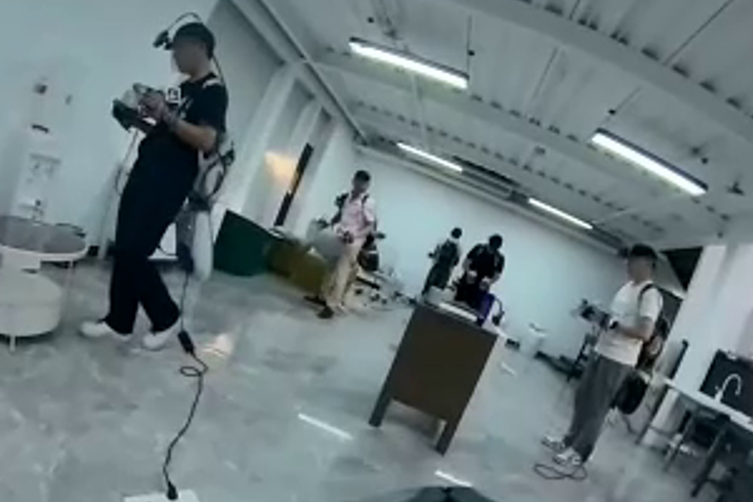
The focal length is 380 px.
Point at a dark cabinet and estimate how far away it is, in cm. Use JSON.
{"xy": [437, 370], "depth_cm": 196.2}
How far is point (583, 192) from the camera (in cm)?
448.3
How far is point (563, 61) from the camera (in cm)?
265.1
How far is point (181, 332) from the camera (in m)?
1.84
